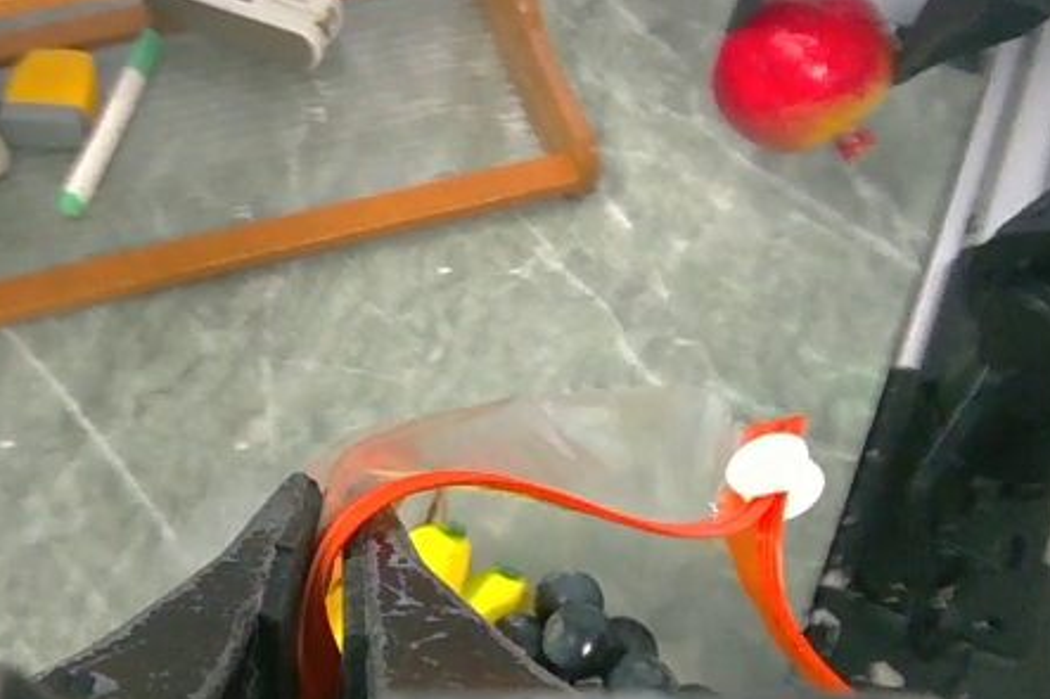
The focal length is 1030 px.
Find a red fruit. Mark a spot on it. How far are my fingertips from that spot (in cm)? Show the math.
Where the fingertips would meet: at (332, 496), depth ≈ 14.9 cm
Red fruit: at (807, 62), depth ≈ 42.0 cm
Forward = object depth - fingertip depth = 42.0 - 14.9 = 27.1 cm
Right of the fingertips ≈ 18.5 cm
Down from the fingertips ≈ -14.7 cm
Distance = √(forward² + right² + down²) = √(27.1² + 18.5² + (-14.7)²) = 36.0 cm
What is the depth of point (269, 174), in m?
0.542
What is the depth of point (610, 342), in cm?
49.0
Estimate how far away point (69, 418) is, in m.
0.475
